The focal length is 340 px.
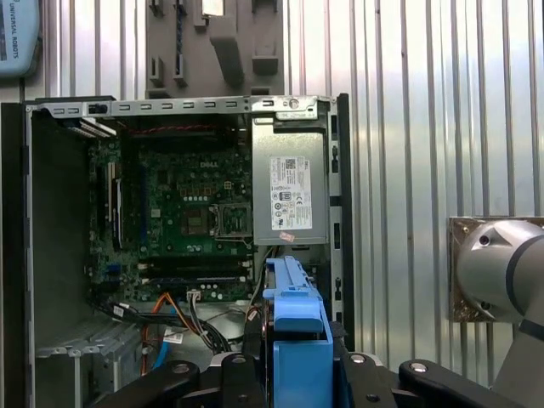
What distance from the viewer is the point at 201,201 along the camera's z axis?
49.7 cm

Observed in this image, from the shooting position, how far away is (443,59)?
0.522 m

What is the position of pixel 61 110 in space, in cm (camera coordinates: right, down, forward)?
(-21.5, -10.1, 34.4)

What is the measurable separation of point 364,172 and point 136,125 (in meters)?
0.330

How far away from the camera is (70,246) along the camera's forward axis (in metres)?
0.442

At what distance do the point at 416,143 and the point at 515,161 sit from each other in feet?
0.518

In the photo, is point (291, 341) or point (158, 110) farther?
point (158, 110)

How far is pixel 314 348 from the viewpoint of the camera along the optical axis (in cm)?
12.1

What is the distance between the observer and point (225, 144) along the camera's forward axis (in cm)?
41.5

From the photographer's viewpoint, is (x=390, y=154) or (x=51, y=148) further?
(x=390, y=154)

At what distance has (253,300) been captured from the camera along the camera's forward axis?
19.32 inches

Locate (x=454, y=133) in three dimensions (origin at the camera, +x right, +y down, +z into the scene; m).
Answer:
(0.286, -0.116, 0.519)

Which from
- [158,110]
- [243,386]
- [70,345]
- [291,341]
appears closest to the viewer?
[243,386]

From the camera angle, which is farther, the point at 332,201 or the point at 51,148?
the point at 51,148

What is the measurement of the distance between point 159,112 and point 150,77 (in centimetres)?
18.5

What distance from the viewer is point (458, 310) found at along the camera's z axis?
19.98 inches

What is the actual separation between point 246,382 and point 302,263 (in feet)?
1.344

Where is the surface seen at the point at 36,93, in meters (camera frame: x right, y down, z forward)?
(-0.366, -0.180, 0.522)

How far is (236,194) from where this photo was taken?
49.6cm

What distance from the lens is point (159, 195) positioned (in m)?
0.499

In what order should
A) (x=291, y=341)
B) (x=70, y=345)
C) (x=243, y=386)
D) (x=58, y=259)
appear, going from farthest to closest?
(x=58, y=259) > (x=70, y=345) > (x=291, y=341) > (x=243, y=386)

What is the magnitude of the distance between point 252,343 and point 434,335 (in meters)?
0.485

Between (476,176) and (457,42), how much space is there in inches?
8.37
